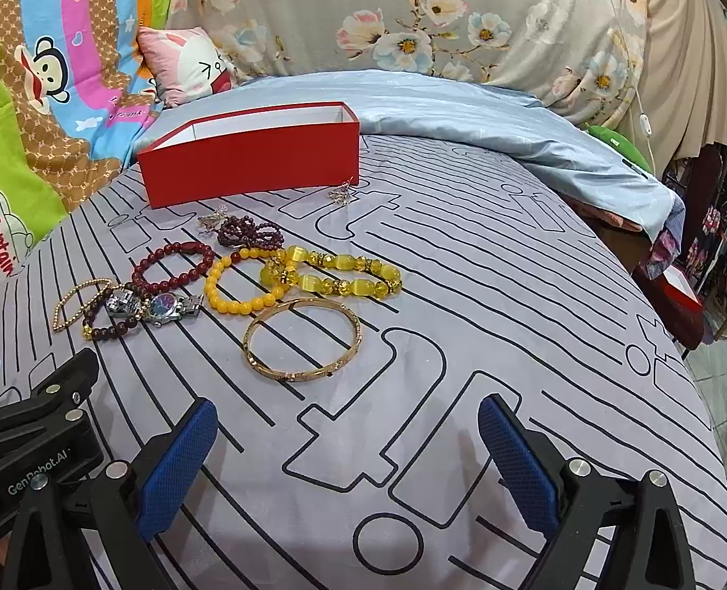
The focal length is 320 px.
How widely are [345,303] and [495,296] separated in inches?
3.73

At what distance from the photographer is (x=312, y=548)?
9.0 cm

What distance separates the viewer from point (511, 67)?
3.037 feet

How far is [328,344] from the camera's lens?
16.4 centimetres

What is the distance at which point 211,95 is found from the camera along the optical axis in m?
0.885

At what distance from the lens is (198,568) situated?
2.97 inches

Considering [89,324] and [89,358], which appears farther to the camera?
[89,324]

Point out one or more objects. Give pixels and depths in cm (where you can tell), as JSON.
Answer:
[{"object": "silver watch", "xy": [166, 306], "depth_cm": 17.3}, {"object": "gold bangle", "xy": [302, 346]}, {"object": "yellow stone bracelet", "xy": [333, 272]}, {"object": "pink pillow", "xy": [187, 66], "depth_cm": 74.5}, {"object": "open red box", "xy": [253, 166], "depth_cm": 28.7}, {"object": "light blue quilt", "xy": [478, 115], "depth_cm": 58.7}]

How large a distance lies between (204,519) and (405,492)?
8.0cm

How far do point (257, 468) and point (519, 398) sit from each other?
0.406 ft

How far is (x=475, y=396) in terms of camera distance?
0.461 ft

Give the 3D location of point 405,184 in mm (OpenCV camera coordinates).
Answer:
(44, -113, 319)

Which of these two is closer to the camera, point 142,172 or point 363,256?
point 363,256

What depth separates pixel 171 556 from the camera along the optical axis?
3.01 inches

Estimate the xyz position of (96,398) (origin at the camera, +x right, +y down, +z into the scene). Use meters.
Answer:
(-0.143, 0.054, 0.124)

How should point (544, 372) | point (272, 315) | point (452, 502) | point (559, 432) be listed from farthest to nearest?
point (272, 315) > point (544, 372) > point (559, 432) > point (452, 502)

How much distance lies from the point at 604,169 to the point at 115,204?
0.798m

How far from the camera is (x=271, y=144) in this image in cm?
27.5
